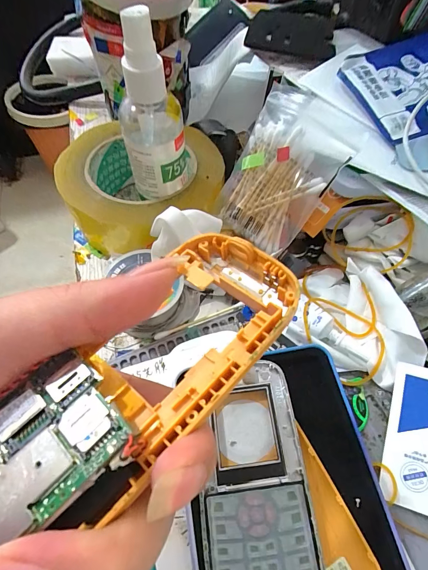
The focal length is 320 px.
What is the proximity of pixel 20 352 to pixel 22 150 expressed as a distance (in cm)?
149.3

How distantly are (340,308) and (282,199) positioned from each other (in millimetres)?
88

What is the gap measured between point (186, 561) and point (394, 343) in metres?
0.17

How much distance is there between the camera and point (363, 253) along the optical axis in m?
0.24

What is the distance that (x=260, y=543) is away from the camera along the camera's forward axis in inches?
5.46

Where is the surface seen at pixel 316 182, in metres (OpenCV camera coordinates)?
(0.070, -0.068, 0.221)

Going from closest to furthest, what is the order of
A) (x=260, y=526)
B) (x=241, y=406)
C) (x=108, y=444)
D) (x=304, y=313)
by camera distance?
(x=108, y=444) → (x=260, y=526) → (x=241, y=406) → (x=304, y=313)

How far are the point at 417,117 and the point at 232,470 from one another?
262mm

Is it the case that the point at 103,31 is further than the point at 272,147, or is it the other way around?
the point at 103,31

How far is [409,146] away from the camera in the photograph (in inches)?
9.03

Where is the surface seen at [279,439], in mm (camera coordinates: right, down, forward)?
(35, 83, 164)

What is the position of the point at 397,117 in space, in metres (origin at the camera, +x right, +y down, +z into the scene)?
(0.136, -0.123, 0.243)

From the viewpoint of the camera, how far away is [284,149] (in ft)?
0.72

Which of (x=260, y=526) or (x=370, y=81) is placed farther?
(x=370, y=81)

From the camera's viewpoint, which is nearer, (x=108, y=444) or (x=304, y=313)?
(x=108, y=444)

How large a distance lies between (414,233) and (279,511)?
0.658 ft

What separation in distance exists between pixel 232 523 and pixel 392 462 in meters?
0.10

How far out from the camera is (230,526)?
0.468ft

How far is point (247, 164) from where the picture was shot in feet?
0.77

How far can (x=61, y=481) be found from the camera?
0.07 meters

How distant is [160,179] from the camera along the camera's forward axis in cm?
22.8

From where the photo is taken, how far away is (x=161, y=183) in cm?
23.1

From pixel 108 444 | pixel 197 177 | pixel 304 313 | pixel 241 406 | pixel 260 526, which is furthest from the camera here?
pixel 197 177
